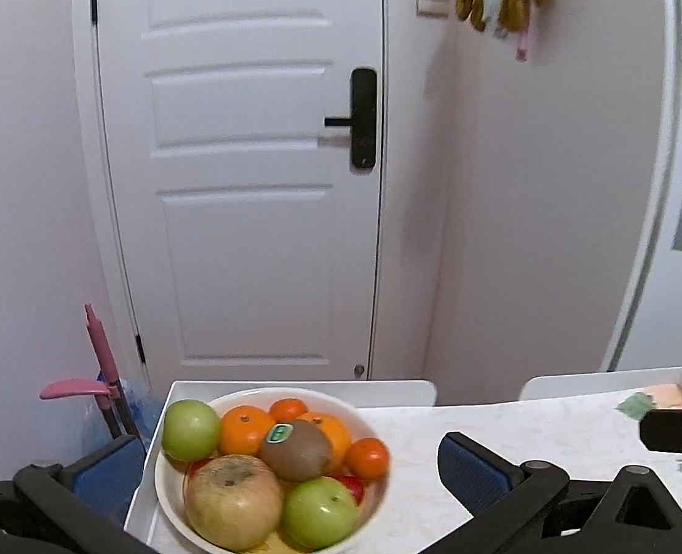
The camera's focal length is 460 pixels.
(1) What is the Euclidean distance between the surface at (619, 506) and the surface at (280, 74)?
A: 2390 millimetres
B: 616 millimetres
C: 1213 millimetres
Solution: C
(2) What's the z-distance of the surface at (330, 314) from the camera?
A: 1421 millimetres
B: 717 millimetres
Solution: A
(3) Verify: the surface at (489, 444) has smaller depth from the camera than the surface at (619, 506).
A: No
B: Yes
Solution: A
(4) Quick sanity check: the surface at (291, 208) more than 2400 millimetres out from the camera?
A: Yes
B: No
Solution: B
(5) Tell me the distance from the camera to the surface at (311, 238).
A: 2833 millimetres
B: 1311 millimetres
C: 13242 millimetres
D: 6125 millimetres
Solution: B
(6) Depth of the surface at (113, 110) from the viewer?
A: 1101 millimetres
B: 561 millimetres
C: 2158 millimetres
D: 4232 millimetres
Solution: A
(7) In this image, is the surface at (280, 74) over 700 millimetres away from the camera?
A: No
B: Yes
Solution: B
